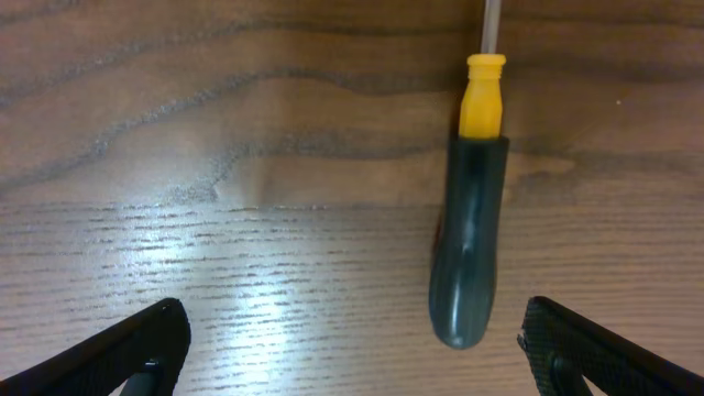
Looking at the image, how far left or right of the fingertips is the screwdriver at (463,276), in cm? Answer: I'd say 3.8 cm right.
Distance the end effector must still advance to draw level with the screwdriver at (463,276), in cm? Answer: 2.5 cm.
